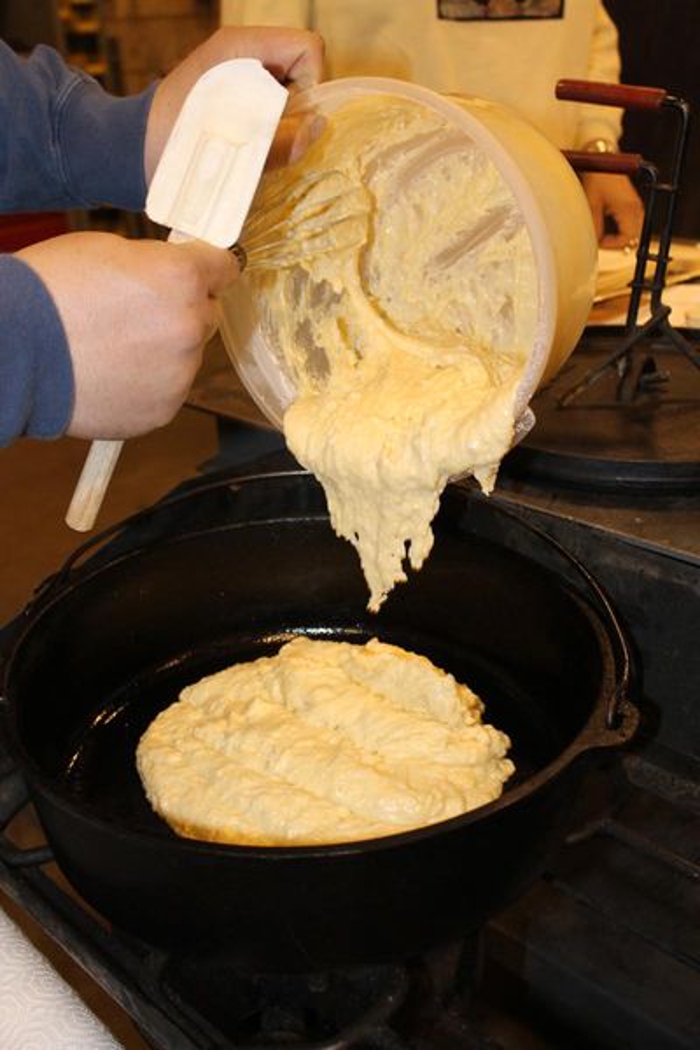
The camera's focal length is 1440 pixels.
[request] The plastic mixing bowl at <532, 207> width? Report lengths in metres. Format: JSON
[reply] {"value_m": 0.240}
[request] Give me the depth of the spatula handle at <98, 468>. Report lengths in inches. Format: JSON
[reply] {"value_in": 36.6}
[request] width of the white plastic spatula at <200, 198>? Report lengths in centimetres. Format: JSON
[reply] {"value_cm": 5.8}
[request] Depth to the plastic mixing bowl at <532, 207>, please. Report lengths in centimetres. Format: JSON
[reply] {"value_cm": 91.0}
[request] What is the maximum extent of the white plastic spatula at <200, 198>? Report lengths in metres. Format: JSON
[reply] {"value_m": 0.300}
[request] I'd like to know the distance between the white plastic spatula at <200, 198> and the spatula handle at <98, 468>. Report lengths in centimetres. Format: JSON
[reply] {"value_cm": 18.8}
